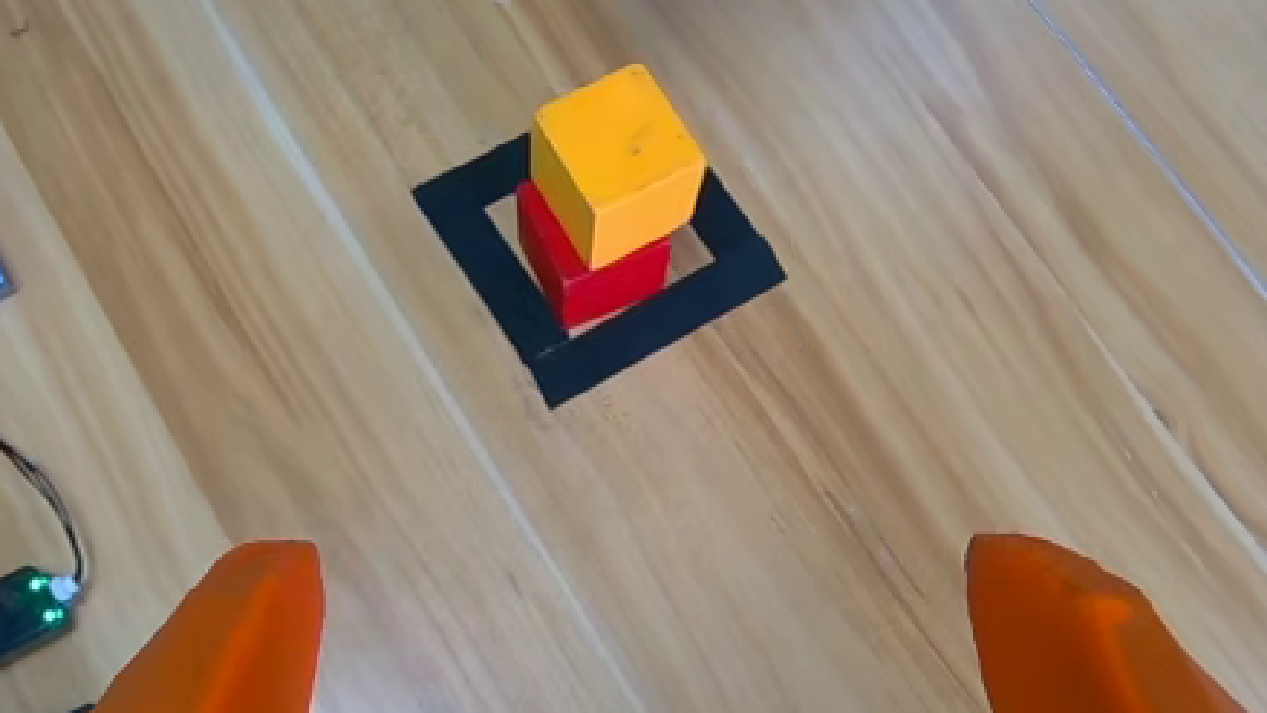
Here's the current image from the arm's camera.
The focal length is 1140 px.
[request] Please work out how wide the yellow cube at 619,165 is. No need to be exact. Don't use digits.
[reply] Two inches
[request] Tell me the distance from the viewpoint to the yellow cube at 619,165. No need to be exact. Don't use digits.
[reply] Thirteen inches
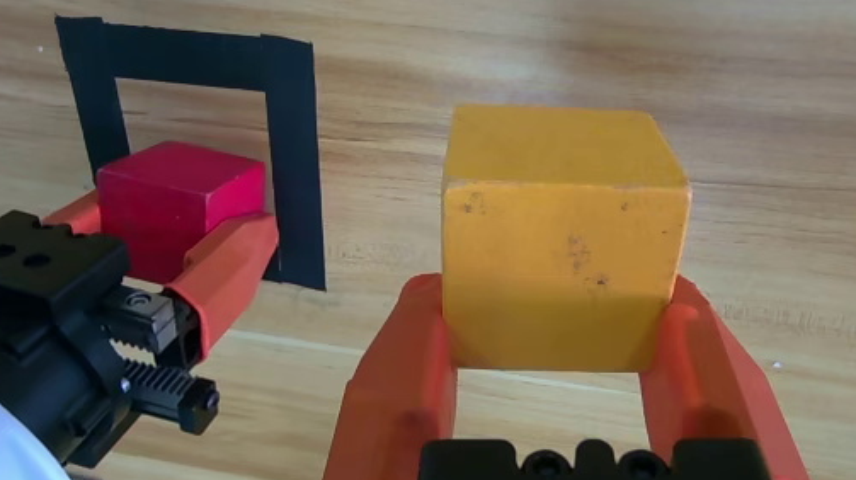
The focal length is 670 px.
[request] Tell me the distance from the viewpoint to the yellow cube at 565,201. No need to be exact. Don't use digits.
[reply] Five inches
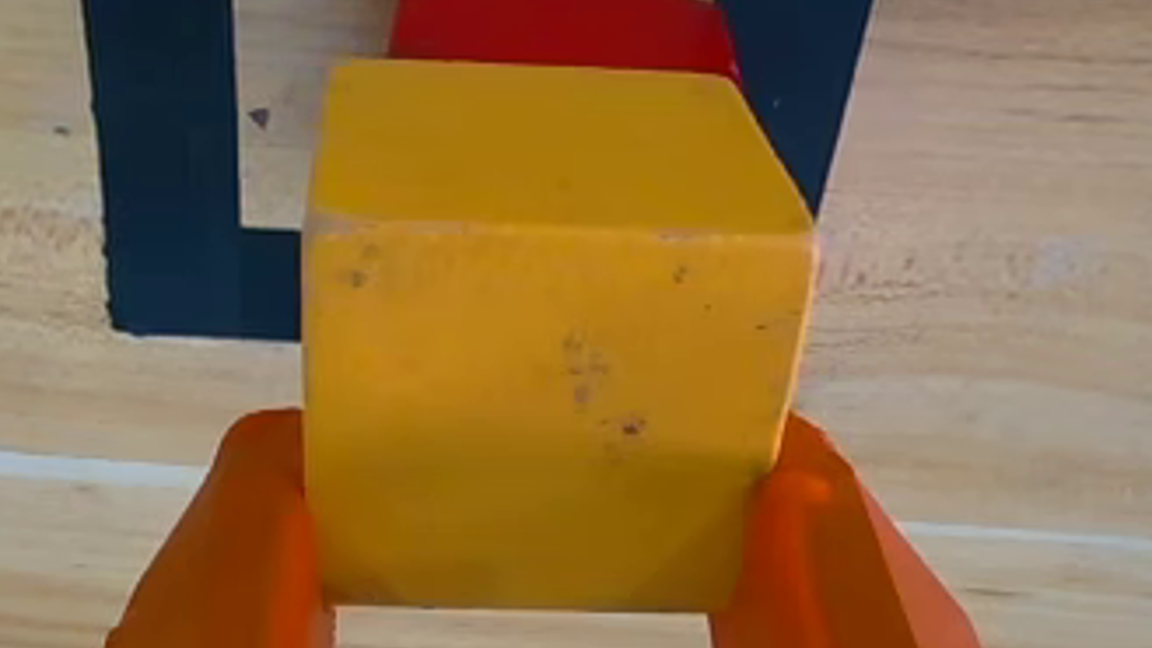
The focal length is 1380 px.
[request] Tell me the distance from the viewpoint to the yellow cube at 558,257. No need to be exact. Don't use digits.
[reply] Five inches
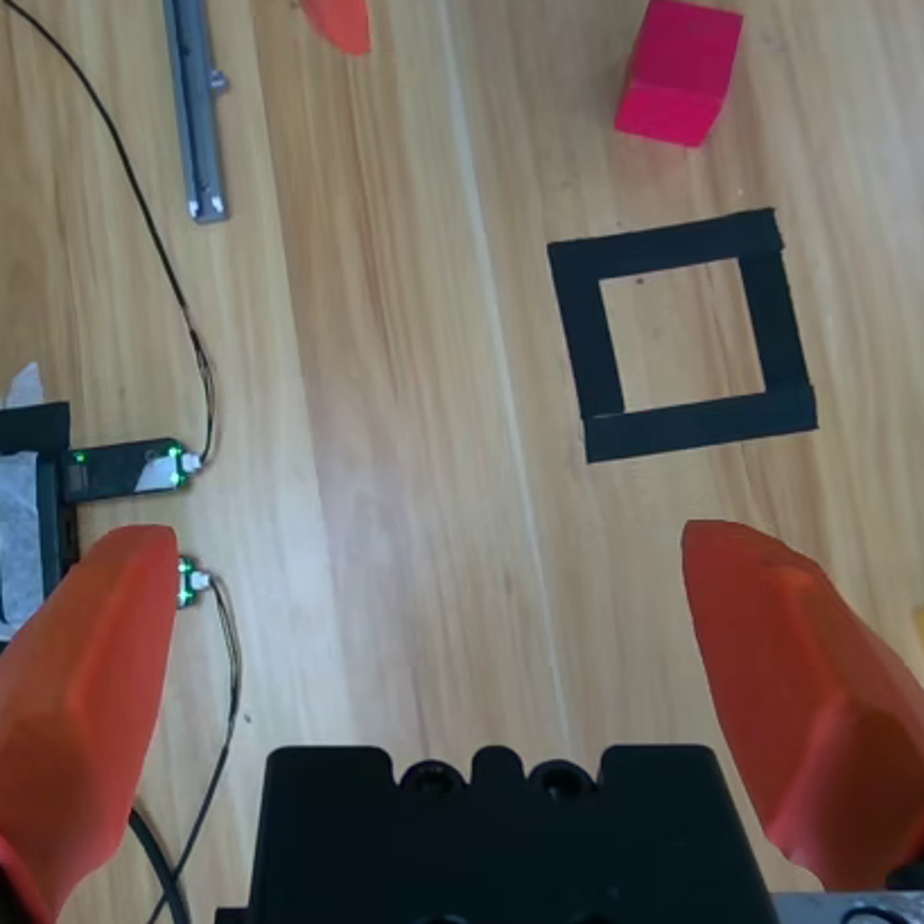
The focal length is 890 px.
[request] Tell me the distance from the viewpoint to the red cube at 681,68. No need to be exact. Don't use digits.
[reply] Fourteen inches
